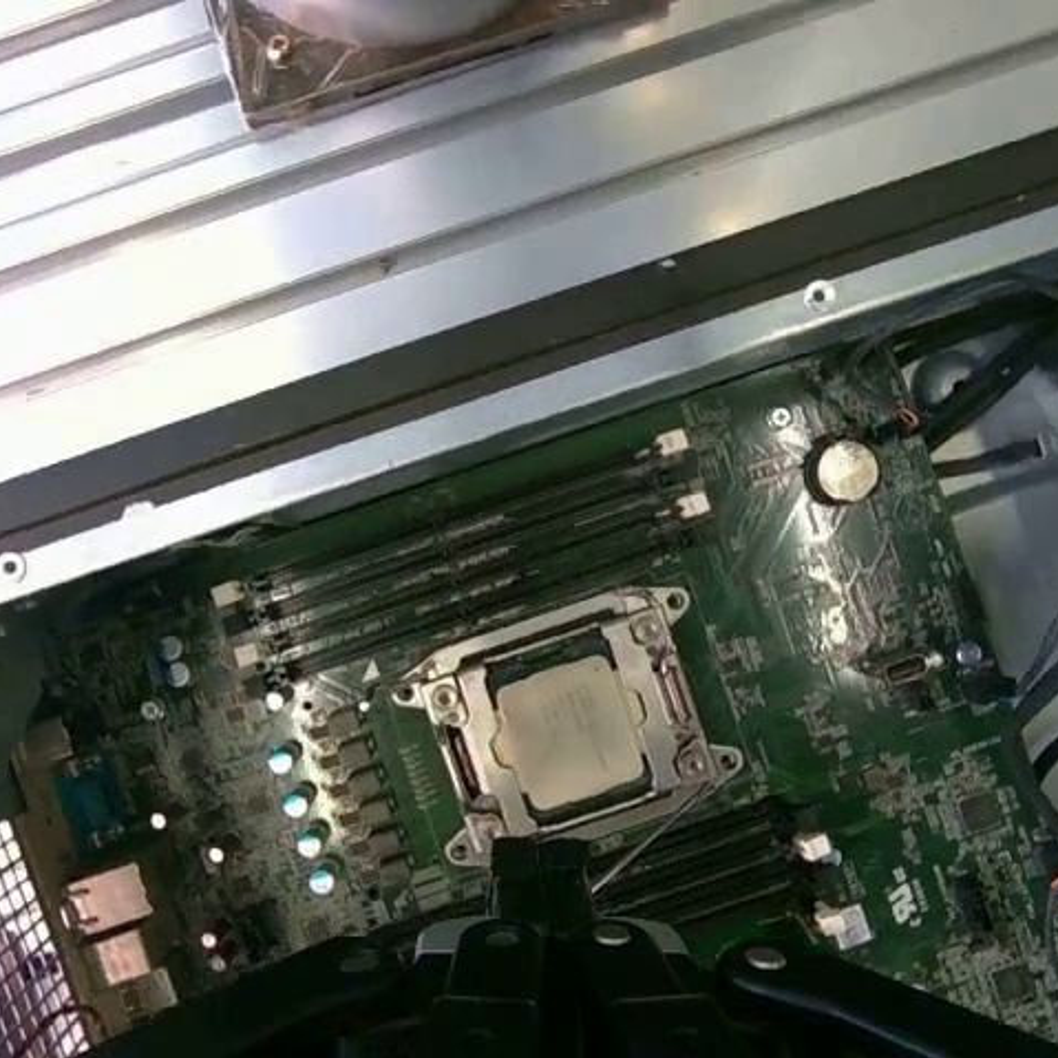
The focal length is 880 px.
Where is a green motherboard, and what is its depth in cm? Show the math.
Location: (268, 752)
Edge pixels: (151, 936), (992, 696)
Span in pixels = √((992 − 151)² + (936 − 696)²) = 875 px
Actual span ≈ 27.9 cm
Depth = focal length × actual span ÷ span in pixels = 880 × 27.9 ÷ 875 = 28.1 cm
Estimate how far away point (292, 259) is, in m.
0.316
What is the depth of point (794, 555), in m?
0.290
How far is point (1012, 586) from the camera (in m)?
0.303
